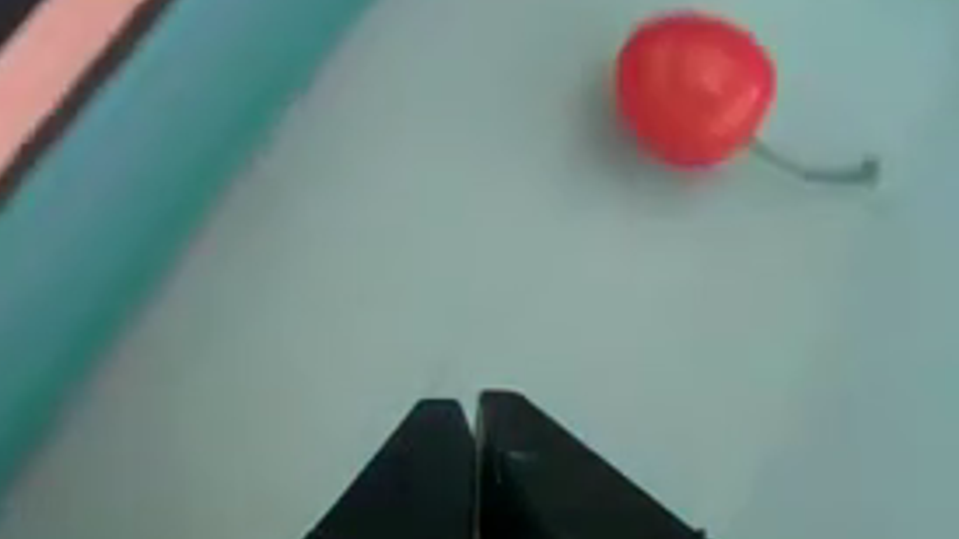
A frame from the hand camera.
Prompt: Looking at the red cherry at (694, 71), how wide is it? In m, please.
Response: 0.024

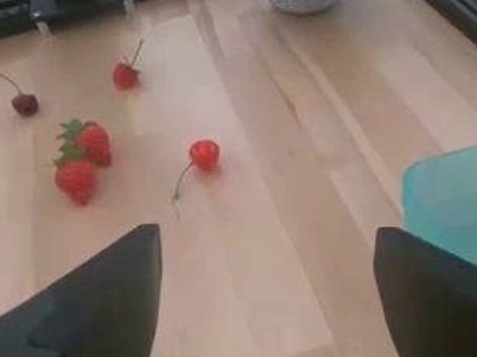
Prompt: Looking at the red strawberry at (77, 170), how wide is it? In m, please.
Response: 0.036

